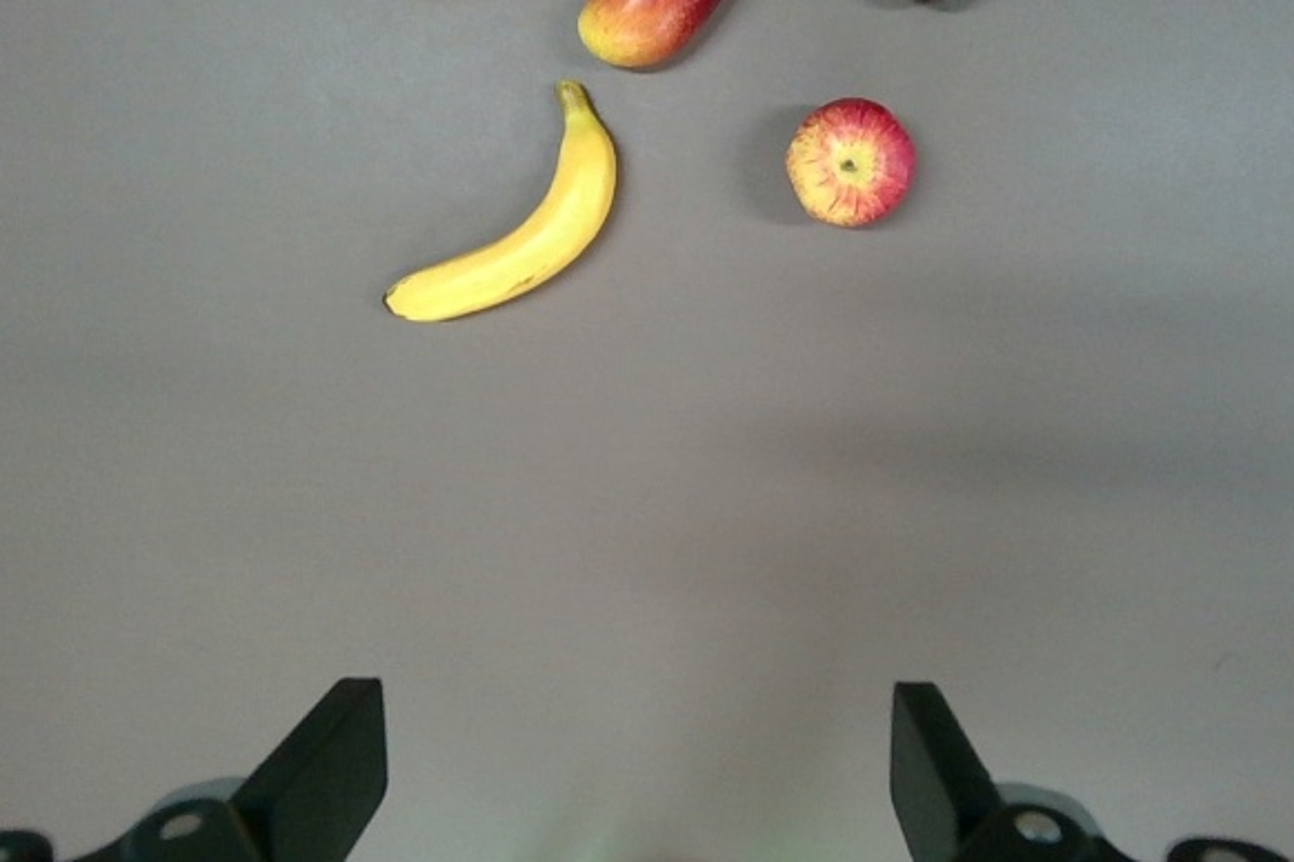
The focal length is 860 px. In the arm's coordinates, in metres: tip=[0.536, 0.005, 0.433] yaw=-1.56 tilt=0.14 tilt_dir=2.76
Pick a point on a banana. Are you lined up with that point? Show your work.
Banana: pixel (474, 281)
Where the gripper would land: (711, 352)
Error right in the image ≈ -0.149 m
Error up in the image ≈ 0.055 m
Image right, in the arm's axes = (cos(yaw), sin(yaw)) = (cos(-1.56), sin(-1.56)) = (0.011, -1.000)
Image up, in the arm's axes = (-sin(yaw), cos(yaw)) = (1.000, 0.011)
Move = error right × image right + error up × image up = -0.149 × (0.011, -1.000) + 0.055 × (1.000, 0.011) = (0.053, 0.150) m
Target = tip + move = (0.536, 0.005) + (0.053, 0.150) = (0.589, 0.155) m
Distance to move = √(0.053² + 0.150²) = 0.159 m
Lined up (within 0.02 m)? 0.159 ≥ 0.02, so no
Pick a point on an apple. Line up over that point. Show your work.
Apple: pixel (850, 158)
Where the gripper would land: (711, 352)
Error right in the image ≈ 0.084 m
Error up in the image ≈ 0.122 m
Image right, in the arm's axes = (cos(yaw), sin(yaw)) = (cos(-1.56), sin(-1.56)) = (0.011, -1.000)
Image up, in the arm's axes = (-sin(yaw), cos(yaw)) = (1.000, 0.011)
Move = error right × image right + error up × image up = 0.084 × (0.011, -1.000) + 0.122 × (1.000, 0.011) = (0.123, -0.083) m
Target = tip + move = (0.536, 0.005) + (0.123, -0.083) = (0.659, -0.078) m
Distance to move = √(0.123² + (-0.083)²) = 0.148 m
Already lined up (within 0.02 m)? 0.148 ≥ 0.02, so no
